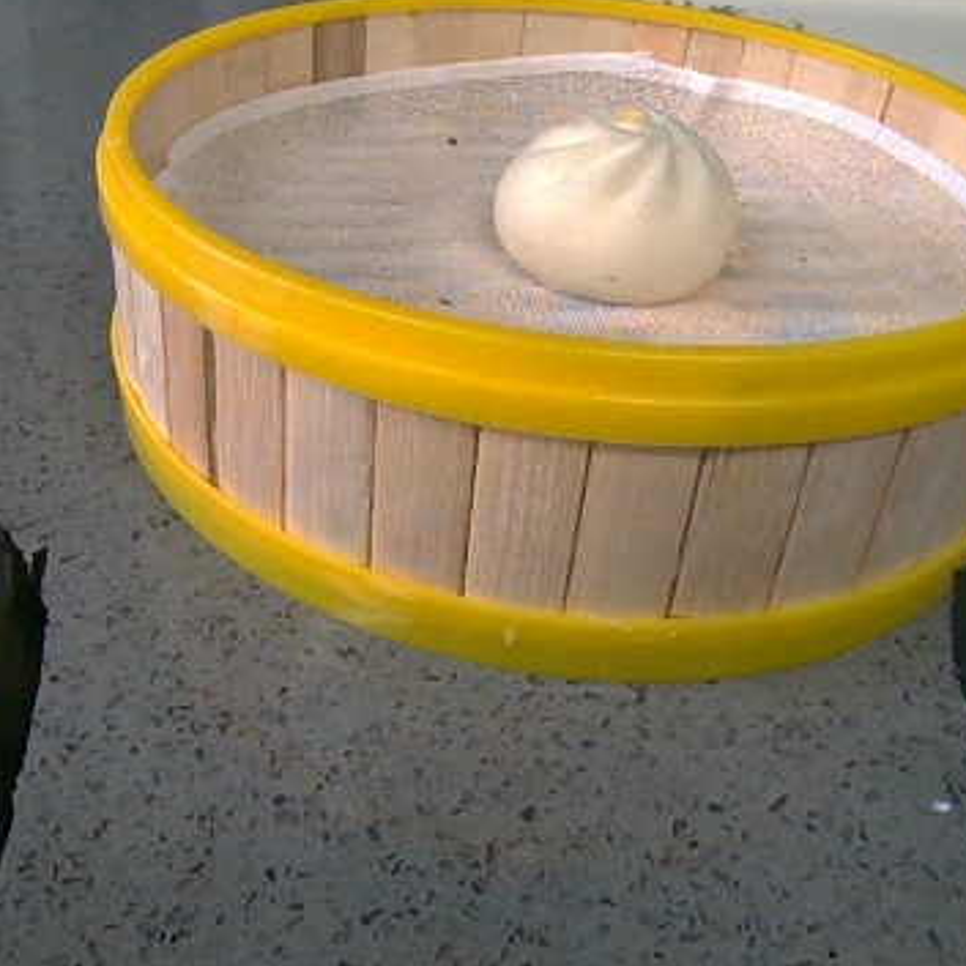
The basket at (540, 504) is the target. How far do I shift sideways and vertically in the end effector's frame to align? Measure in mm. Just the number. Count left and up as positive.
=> -16, -38
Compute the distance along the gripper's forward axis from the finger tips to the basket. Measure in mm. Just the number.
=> 65
